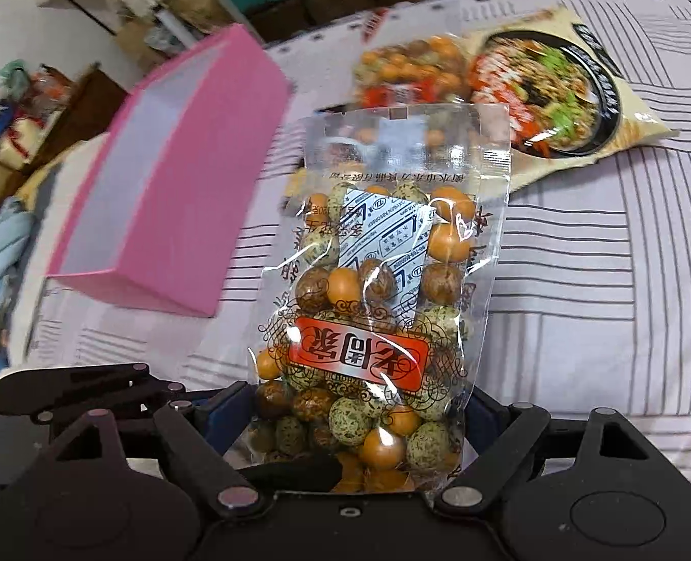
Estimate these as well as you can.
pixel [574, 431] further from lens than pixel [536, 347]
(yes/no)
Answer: no
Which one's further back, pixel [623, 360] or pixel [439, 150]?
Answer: pixel [623, 360]
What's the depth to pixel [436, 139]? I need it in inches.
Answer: 5.1 inches
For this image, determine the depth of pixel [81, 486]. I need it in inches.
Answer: 1.8 inches
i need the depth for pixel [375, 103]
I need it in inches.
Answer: 9.9 inches
